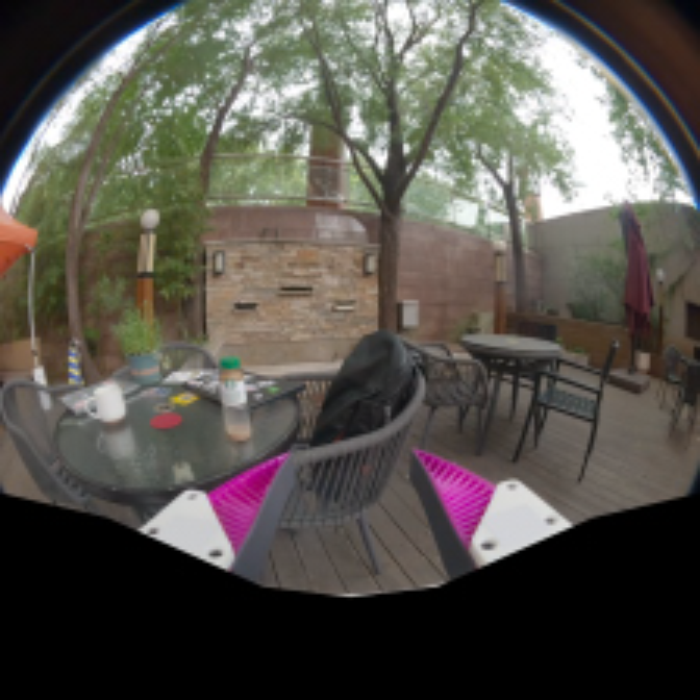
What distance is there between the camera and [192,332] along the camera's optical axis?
3.14m

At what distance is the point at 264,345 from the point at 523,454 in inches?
130.84

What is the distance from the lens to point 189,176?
2300 mm

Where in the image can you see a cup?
(107, 401)

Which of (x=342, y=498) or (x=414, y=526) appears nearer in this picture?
(x=342, y=498)

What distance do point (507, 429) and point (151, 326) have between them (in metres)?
2.49

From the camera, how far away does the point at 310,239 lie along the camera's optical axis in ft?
12.49

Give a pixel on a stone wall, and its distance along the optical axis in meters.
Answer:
[298,289], 3.735 meters

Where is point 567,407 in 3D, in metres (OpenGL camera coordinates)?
(1.393, -0.381, -1.302)

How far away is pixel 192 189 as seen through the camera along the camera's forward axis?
233.4 centimetres

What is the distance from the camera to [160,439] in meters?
0.46

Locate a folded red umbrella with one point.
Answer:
[639,289]

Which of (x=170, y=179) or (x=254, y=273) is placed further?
(x=254, y=273)

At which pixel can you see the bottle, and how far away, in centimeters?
(232, 398), 48.9 centimeters

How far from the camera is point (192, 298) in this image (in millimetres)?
3057

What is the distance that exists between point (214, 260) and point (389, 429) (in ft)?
11.38

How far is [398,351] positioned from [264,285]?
10.648 feet

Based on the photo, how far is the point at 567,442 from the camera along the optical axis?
1581mm

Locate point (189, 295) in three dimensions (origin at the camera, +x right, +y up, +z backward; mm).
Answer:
(-1994, 659, -2920)

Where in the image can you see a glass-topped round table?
(157, 445)

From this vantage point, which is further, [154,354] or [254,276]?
[254,276]

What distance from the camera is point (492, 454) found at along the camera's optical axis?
1.65 metres
